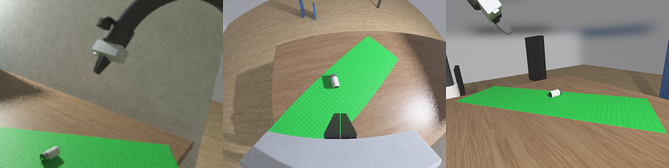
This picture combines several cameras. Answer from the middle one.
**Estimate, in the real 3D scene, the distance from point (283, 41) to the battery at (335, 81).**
~1.711m

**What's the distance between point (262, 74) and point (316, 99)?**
~1.484m

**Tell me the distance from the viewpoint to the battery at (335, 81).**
~0.364m

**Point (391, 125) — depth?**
~0.329m

